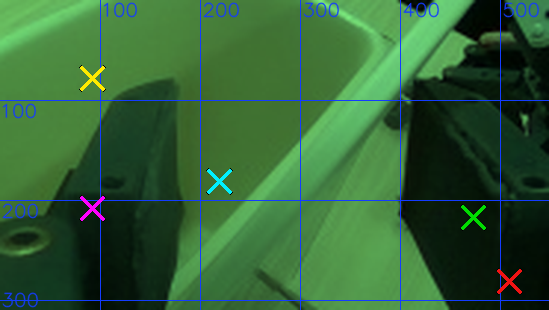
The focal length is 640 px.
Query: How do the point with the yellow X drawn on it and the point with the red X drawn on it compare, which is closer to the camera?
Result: The point with the red X drawn on it.
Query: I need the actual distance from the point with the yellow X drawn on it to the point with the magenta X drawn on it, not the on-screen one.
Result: 0.125 m.
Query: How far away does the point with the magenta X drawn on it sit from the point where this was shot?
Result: 0.074 m.
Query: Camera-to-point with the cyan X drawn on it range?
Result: 0.264 m.
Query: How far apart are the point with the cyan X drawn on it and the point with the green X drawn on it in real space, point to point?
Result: 0.186 m.
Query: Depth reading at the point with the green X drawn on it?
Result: 0.084 m.
